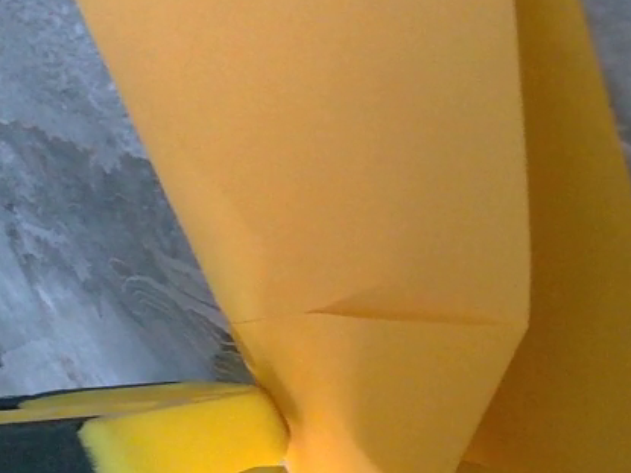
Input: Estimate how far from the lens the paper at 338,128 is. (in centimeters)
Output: 9.1 cm
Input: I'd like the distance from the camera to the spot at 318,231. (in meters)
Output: 0.102 m
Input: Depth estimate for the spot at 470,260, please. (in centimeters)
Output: 7.9 cm
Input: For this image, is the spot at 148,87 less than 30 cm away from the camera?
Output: Yes
